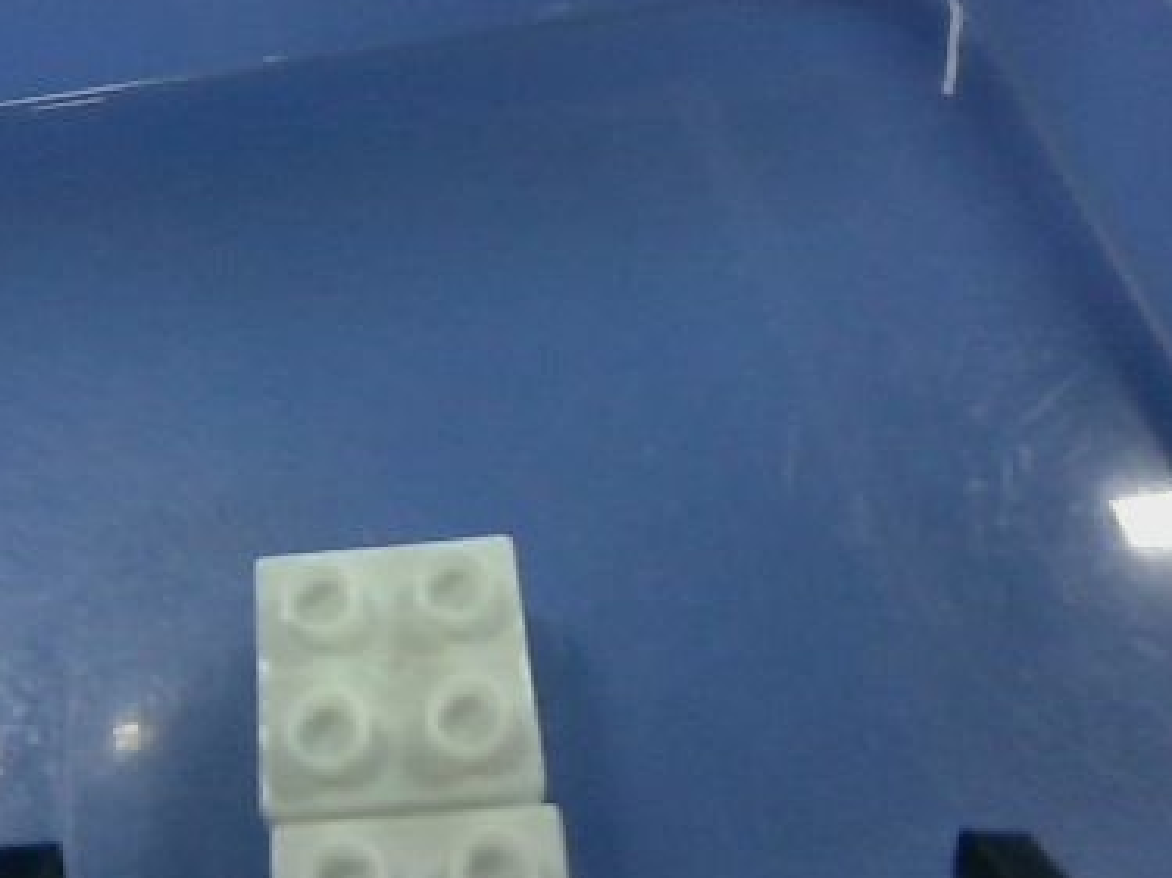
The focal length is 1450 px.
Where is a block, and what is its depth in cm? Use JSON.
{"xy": [392, 648], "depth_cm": 17.1}
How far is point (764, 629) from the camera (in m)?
0.193
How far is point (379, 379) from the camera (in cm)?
21.8
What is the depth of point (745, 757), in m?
0.183
